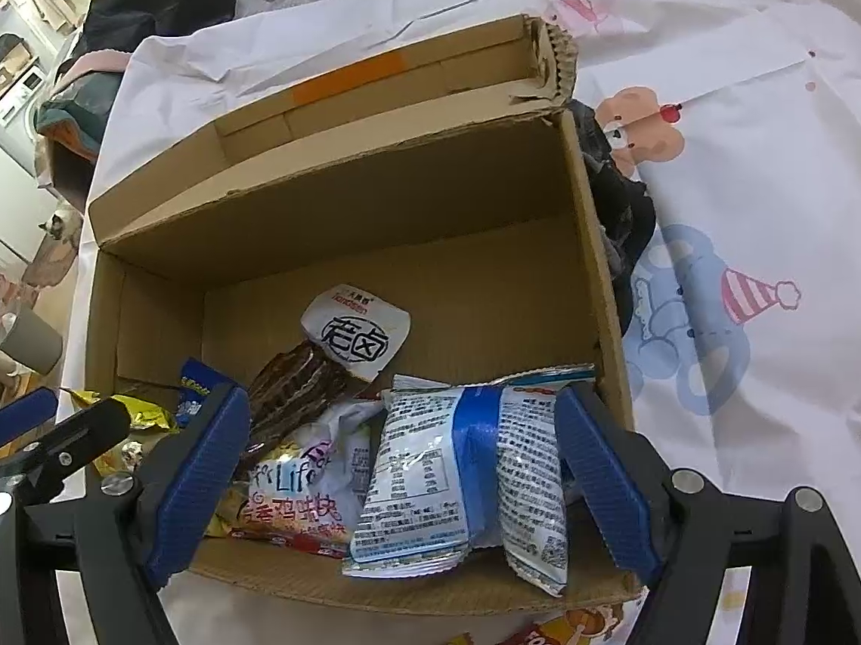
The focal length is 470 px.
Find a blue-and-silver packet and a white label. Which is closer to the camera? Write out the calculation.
Blue-and-silver packet: pixel (465, 480), depth ~ 15.2 cm
White label: pixel (357, 331), depth ~ 25.8 cm
Depths: 15.2 < 25.8
Answer: blue-and-silver packet
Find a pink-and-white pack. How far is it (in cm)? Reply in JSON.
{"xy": [299, 489], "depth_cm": 20.5}
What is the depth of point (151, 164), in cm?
30.9
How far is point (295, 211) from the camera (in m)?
0.229
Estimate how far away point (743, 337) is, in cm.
19.9
